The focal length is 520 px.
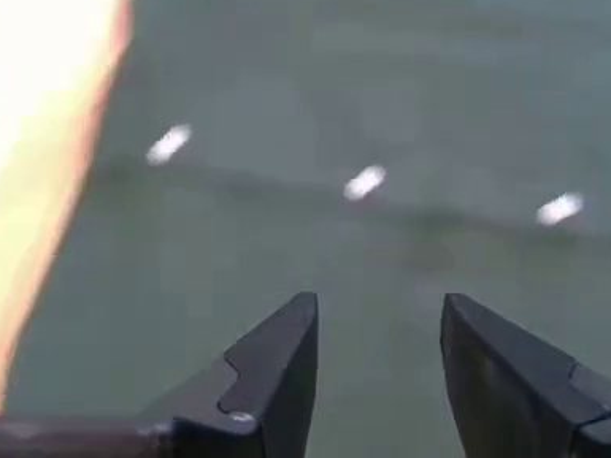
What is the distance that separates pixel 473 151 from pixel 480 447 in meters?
0.218

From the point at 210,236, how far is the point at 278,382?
191mm

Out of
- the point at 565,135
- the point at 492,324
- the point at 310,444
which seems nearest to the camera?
the point at 492,324

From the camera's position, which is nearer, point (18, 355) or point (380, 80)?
point (18, 355)

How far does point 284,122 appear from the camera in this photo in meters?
0.275

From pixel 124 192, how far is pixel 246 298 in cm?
8.3

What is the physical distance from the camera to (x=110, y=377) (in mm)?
229

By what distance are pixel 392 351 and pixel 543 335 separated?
0.233 feet

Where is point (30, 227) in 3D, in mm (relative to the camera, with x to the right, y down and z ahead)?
(-149, -1, 282)

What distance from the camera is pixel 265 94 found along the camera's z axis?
283mm

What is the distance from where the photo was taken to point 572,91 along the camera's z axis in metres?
0.281

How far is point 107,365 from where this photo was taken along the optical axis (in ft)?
0.758

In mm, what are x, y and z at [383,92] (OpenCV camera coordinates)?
(44, -77, 288)

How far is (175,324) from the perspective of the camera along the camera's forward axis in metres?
0.238

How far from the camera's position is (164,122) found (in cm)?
27.3

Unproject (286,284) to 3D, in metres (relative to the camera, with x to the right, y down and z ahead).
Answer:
(-0.009, 0.026, 0.244)

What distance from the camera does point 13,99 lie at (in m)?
0.312

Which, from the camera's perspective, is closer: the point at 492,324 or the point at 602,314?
the point at 492,324

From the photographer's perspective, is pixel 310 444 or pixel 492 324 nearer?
pixel 492 324

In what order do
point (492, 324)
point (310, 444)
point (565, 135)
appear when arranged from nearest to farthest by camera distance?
point (492, 324) → point (310, 444) → point (565, 135)

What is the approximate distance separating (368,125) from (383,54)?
0.177ft

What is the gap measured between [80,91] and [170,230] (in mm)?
123

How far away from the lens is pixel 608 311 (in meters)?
0.243
